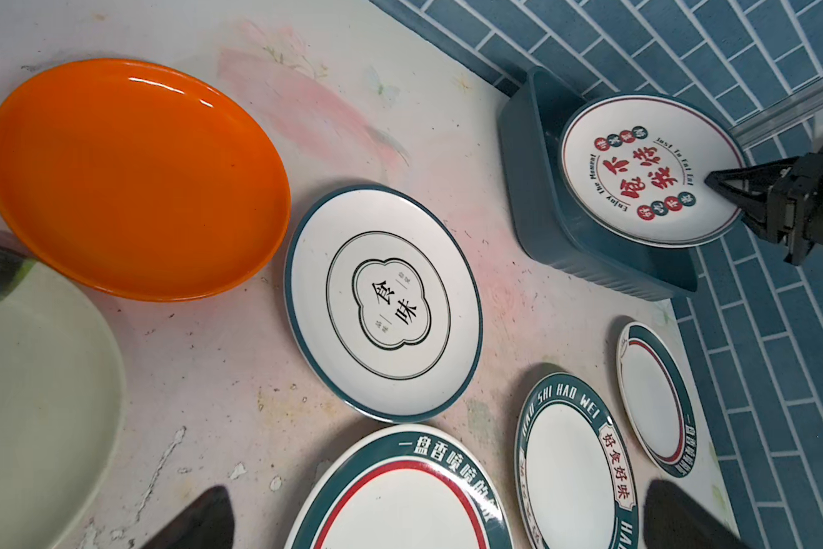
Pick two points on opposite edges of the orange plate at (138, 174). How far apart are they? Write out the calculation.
Real size ≈ 14.3 cm
Edge pixels: (95, 288), (179, 73)
Size in pixels = √((179 - 95)² + (288 - 73)²) = 231 px
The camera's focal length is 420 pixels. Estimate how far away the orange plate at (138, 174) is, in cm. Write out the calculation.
Distance = focal length × real size / size in pixels = 420 × 14.3 / 231 = 26.0 cm
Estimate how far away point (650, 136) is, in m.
0.476
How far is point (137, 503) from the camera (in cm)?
21.0
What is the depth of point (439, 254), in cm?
39.6
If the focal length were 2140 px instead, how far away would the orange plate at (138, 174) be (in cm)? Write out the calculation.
Distance = focal length × real size / size in pixels = 2140 × 14.3 / 231 = 132.5 cm
